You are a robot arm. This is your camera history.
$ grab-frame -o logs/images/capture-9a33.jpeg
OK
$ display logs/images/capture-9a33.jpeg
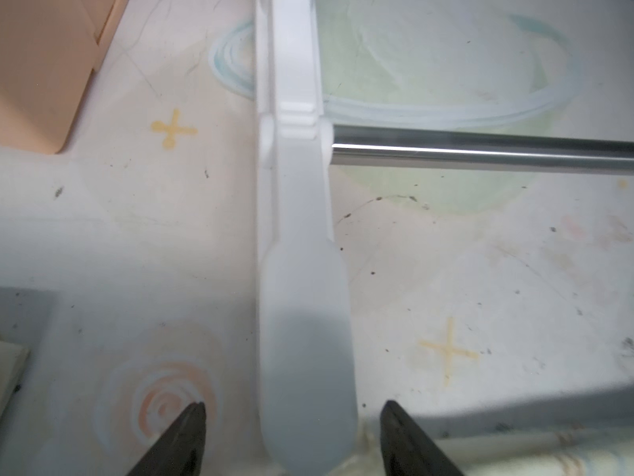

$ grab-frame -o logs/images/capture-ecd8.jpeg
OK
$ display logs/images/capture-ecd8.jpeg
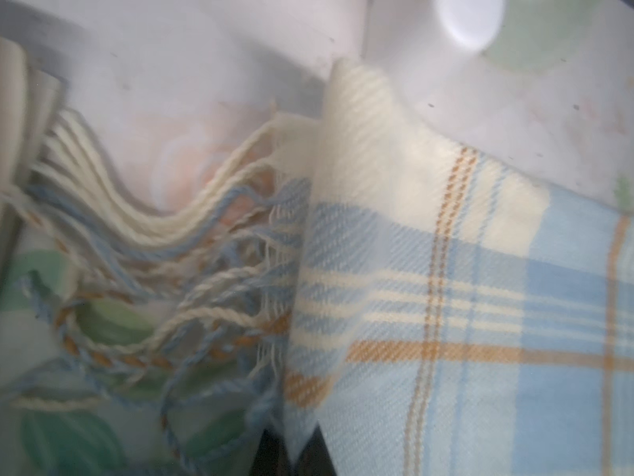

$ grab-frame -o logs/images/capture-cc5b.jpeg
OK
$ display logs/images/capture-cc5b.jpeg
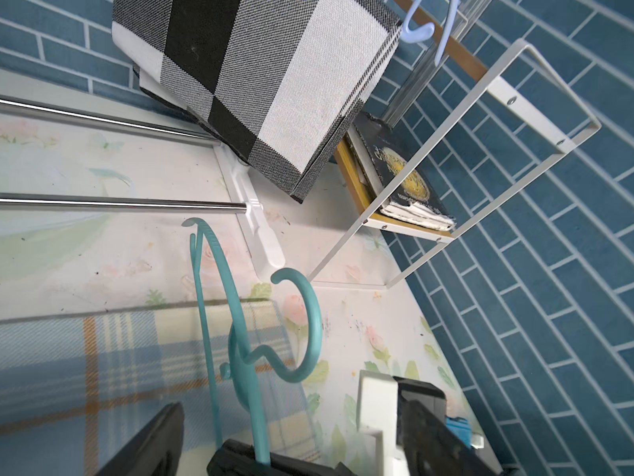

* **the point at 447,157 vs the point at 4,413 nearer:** the point at 4,413
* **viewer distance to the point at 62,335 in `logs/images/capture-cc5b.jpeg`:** 22.8 centimeters
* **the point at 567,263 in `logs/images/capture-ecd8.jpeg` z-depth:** 15.1 centimeters
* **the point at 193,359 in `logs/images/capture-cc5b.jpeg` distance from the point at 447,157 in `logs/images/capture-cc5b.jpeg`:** 61.6 centimeters
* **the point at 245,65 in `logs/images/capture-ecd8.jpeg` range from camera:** 11.2 centimeters
